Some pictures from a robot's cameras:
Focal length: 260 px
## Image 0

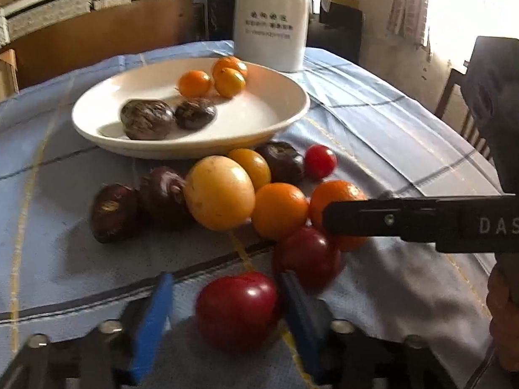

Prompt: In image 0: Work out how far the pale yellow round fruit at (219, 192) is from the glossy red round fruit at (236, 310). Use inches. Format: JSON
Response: {"estimate_in": 2.5}

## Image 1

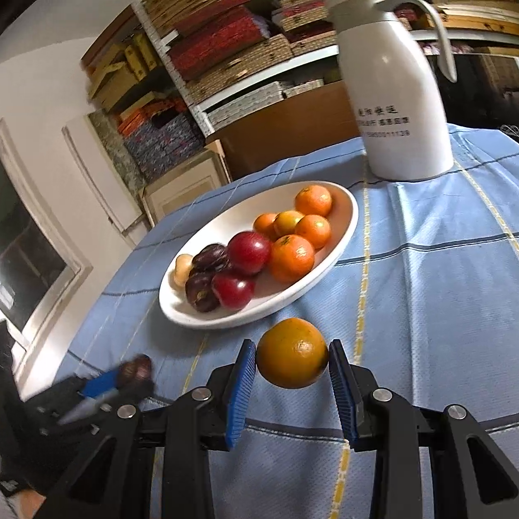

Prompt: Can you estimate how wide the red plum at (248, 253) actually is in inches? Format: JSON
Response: {"estimate_in": 1.5}

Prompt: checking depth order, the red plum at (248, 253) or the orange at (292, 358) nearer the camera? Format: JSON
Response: {"estimate": "orange"}

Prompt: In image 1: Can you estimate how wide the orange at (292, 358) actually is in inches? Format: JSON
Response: {"estimate_in": 1.4}

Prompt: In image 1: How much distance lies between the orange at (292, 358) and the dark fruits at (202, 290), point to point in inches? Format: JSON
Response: {"estimate_in": 6.6}

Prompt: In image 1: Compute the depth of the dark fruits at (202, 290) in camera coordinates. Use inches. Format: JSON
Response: {"estimate_in": 9.7}

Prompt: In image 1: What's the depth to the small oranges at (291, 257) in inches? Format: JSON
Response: {"estimate_in": 8.8}

